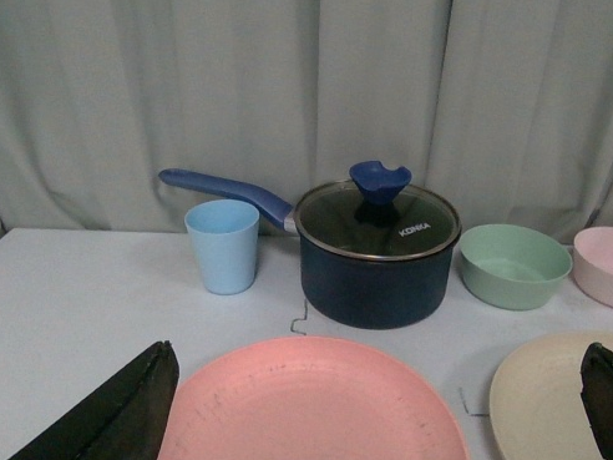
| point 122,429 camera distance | 7.9 centimeters |
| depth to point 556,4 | 46.7 centimeters |
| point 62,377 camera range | 45.0 centimeters |
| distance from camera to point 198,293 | 55.2 centimeters |
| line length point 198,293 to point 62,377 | 15.7 centimeters |
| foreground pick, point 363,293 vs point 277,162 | Point 363,293 |
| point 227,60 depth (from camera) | 51.0 centimeters |
